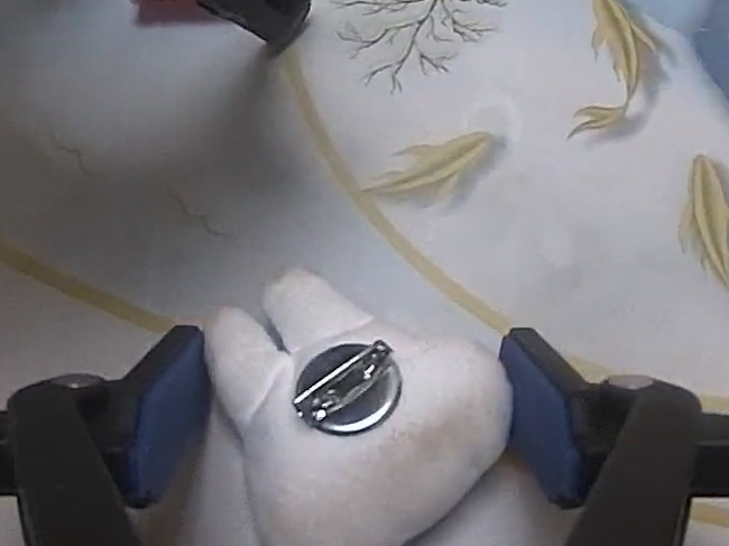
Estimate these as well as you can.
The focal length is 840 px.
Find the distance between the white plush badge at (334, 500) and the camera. 12.1 cm
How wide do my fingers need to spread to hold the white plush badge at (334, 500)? 4.4 cm
